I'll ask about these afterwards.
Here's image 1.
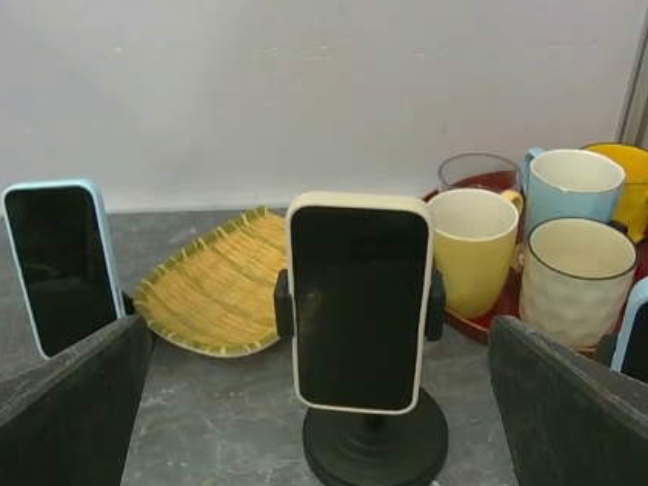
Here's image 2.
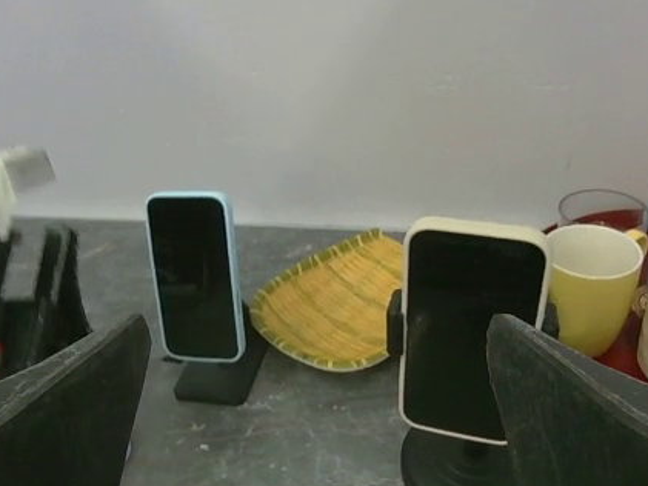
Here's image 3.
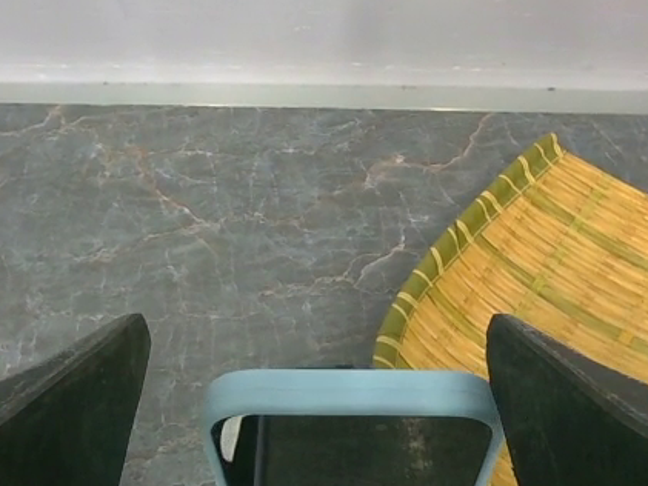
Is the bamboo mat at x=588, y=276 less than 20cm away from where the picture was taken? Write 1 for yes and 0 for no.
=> 0
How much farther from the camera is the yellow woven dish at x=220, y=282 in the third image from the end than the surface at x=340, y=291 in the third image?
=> 26.3cm.
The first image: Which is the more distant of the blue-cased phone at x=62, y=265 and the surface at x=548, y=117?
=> The surface at x=548, y=117.
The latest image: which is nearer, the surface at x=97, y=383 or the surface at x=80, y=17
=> The surface at x=97, y=383.
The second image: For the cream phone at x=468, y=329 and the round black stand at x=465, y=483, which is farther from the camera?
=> The round black stand.
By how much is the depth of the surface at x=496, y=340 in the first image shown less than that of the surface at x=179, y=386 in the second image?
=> 41.9cm.
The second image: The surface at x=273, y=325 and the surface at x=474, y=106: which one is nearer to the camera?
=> The surface at x=273, y=325.
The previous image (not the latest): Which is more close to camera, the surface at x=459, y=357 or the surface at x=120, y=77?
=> The surface at x=459, y=357.
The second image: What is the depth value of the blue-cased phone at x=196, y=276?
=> About 50.6cm.
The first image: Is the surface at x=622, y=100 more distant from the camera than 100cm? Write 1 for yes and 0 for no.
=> 0
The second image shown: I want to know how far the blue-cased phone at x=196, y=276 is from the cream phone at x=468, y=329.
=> About 25.7cm.
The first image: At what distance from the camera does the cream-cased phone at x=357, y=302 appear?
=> About 32.6cm.
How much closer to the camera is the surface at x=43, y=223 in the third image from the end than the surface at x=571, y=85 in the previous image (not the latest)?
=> 20.5cm.
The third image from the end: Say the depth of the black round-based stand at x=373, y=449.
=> About 44.2cm.
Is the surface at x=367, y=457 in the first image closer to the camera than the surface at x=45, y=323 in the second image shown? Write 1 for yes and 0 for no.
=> 0
